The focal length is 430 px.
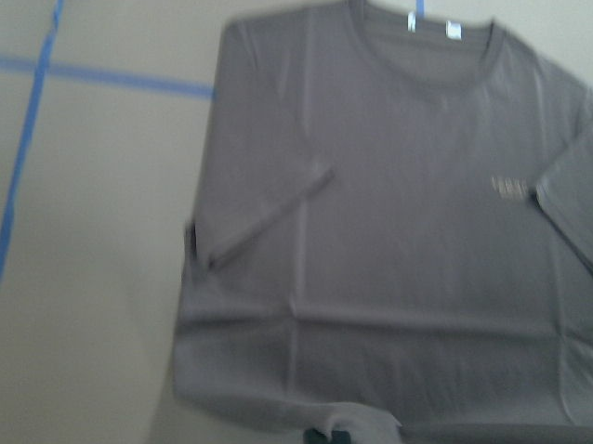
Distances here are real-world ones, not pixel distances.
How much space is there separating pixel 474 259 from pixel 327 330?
0.16 metres

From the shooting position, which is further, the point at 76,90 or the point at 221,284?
the point at 76,90

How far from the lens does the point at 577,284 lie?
0.43 meters

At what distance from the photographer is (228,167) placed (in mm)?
405

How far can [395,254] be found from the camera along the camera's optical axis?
0.40 metres

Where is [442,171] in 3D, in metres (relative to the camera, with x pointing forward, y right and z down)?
(0.436, 0.148, -0.051)

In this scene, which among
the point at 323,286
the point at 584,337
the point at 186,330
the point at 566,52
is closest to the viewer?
the point at 186,330

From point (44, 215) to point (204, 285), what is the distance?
0.17 metres

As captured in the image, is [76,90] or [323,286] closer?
[323,286]

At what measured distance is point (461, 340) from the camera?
1.280 ft

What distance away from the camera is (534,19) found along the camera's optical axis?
21.45 inches

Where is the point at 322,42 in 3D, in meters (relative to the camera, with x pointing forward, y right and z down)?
(0.454, 0.028, -0.189)

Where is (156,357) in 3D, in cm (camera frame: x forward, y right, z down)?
(37.2, -12.1, 11.7)

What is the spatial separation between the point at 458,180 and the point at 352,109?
0.424 feet

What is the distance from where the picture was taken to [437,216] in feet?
1.38

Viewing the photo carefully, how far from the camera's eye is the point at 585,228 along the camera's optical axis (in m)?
0.44

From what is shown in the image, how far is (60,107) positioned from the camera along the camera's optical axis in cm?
42.2

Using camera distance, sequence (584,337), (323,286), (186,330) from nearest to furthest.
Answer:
(186,330)
(323,286)
(584,337)

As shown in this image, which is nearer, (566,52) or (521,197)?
(521,197)

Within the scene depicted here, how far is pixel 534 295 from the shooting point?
417 mm

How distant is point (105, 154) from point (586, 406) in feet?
1.68

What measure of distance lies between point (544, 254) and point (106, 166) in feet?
1.44

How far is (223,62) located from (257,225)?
0.602ft
